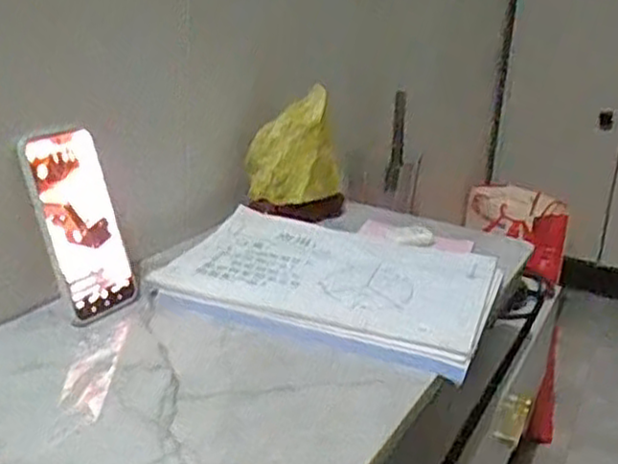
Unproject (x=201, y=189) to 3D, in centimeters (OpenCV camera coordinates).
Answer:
(-15.1, -6.0, 104.1)

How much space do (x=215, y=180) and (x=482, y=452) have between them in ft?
1.715

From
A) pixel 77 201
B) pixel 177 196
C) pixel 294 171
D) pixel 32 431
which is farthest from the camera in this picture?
pixel 177 196

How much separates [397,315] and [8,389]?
1.052 feet

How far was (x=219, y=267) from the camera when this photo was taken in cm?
72.6

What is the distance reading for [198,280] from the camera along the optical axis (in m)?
0.699

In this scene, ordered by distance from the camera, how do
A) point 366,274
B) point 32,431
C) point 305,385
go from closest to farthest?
1. point 32,431
2. point 305,385
3. point 366,274

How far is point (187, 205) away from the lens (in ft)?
3.450

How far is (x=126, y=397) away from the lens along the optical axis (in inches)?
20.80

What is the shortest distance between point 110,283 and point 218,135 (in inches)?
15.33

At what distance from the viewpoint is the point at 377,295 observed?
69.5cm

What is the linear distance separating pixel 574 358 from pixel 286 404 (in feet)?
4.575

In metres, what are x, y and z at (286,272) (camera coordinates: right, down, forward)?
(-0.022, 0.040, 0.727)

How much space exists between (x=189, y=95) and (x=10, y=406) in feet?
1.792

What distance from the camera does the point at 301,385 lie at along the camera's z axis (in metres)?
0.570

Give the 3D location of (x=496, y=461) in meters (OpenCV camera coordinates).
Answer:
(0.255, 0.312, 1.015)

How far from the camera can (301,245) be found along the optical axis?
2.605 ft

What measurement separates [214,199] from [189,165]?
5.9 centimetres

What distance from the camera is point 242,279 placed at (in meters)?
0.705

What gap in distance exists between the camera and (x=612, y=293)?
7.088 ft

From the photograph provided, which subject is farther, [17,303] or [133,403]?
[17,303]

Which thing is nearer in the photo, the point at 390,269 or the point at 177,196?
the point at 390,269
